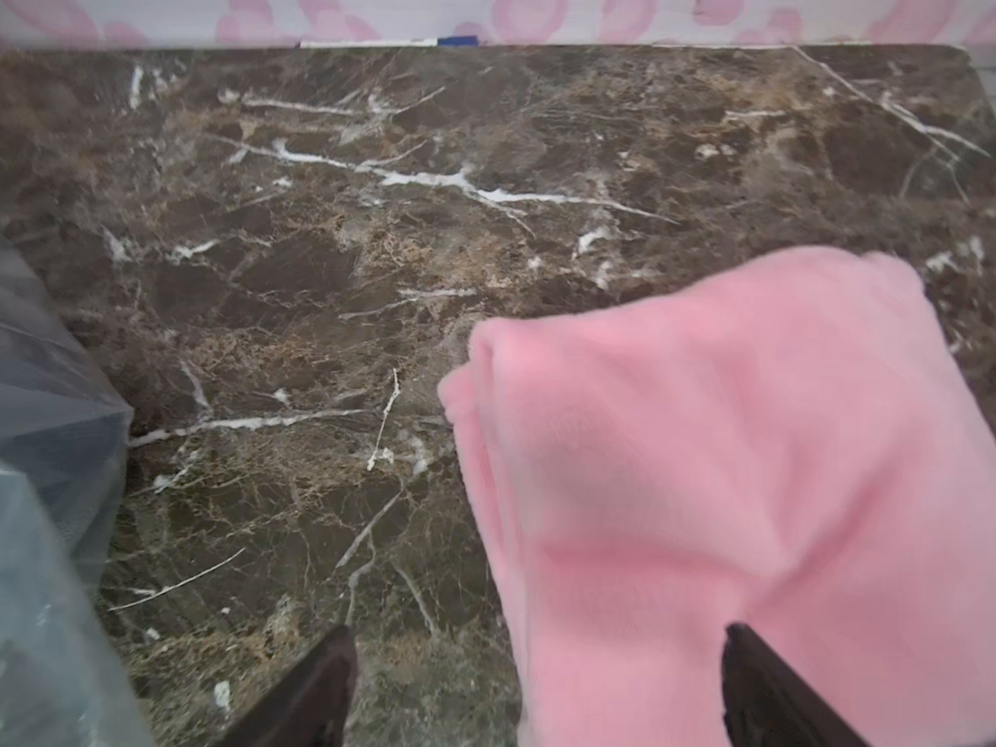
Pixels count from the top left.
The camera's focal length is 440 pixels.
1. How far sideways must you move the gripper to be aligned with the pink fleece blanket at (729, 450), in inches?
About 3.0 in right.
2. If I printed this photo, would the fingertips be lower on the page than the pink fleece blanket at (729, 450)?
Yes.
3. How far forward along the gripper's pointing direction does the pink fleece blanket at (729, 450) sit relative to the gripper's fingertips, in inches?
I'd say 3.5 in.
